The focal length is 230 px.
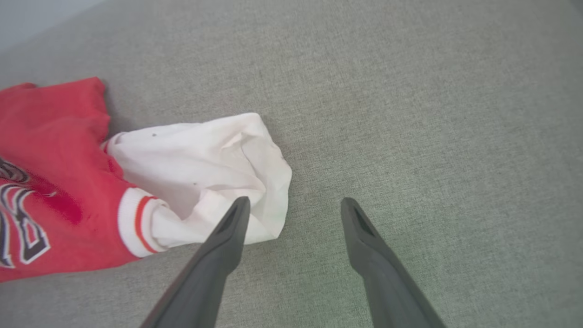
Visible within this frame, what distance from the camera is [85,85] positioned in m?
0.190

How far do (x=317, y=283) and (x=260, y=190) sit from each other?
68 mm

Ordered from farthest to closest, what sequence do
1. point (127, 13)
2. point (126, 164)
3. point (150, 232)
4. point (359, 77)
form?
point (127, 13), point (359, 77), point (126, 164), point (150, 232)

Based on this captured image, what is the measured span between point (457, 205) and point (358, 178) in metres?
0.063

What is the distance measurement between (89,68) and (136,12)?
0.248 feet

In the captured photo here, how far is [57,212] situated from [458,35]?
0.298 m

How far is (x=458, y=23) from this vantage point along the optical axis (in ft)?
0.583

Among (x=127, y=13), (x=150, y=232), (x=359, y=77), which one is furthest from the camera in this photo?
(x=127, y=13)

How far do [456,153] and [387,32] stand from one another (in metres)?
0.107

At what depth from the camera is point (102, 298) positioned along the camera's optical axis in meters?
0.162

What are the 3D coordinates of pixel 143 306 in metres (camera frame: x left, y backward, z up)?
(0.102, -0.157, -0.099)

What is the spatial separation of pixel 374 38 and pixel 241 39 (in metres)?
0.110

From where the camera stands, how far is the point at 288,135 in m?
0.166

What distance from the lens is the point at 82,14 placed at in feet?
0.833

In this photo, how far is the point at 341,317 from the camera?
0.138m

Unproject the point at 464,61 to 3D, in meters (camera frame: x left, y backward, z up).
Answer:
(-0.128, -0.167, 0.076)

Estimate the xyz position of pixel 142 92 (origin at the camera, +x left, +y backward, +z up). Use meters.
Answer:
(0.127, -0.195, 0.061)

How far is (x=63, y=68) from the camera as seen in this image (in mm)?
226

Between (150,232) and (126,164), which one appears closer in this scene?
(150,232)

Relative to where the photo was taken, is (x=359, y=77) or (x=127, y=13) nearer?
(x=359, y=77)

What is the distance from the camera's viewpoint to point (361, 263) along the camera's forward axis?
0.081m

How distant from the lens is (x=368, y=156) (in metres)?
0.156
